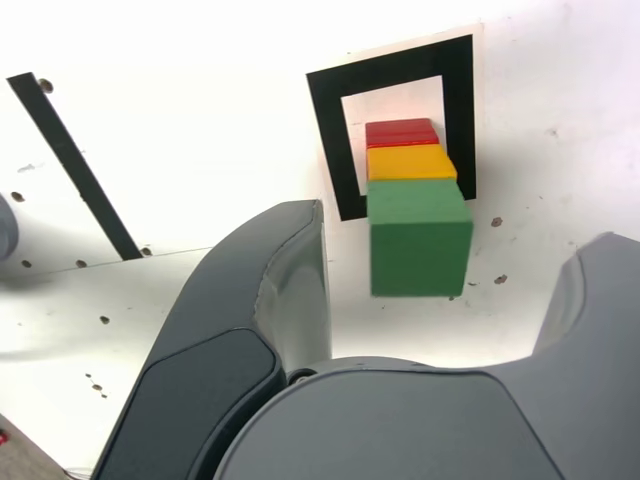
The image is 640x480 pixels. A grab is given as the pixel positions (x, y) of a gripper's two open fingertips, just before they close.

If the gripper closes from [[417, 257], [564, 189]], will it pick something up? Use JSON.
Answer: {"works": false, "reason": "finger_hits_object"}

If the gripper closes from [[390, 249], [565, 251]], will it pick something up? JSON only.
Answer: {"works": false, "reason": "finger_hits_object"}

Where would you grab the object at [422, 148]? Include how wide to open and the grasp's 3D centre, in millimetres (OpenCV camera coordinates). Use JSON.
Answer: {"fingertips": [[343, 224], [478, 220]], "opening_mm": 61, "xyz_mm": [43, -8, 180]}

